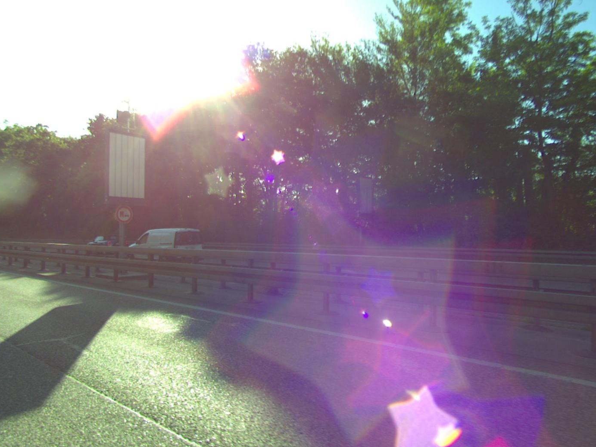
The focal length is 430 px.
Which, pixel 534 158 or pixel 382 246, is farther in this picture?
pixel 382 246

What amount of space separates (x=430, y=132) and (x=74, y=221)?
45.7 meters

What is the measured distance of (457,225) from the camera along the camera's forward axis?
21992mm

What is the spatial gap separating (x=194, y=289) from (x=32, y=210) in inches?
2076

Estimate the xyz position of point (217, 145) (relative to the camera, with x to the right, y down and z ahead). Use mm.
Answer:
(-5286, -4946, 28237)

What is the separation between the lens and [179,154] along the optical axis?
3210cm

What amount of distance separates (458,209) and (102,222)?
38.8 metres

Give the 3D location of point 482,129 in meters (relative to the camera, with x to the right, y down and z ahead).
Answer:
(9.40, -4.67, 21.90)

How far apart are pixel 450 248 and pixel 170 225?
26553mm

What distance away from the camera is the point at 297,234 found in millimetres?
29539

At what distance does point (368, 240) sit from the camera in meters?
25.9

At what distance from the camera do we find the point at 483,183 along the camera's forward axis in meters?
22.3

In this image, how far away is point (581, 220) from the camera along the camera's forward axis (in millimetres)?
26299

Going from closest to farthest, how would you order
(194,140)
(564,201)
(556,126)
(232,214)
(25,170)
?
(556,126), (564,201), (194,140), (232,214), (25,170)

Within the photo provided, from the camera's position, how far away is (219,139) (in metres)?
28.0

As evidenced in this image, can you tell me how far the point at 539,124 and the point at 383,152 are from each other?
719cm

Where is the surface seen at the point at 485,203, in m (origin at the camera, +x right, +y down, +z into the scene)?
(9.49, -0.98, 21.70)

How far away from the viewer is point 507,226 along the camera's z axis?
20.8 meters

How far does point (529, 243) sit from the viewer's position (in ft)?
70.8

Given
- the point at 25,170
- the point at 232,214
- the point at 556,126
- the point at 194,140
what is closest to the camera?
the point at 556,126

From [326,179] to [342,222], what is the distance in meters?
3.23

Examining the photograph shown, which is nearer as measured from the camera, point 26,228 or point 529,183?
point 529,183

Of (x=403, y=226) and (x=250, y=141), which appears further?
(x=250, y=141)
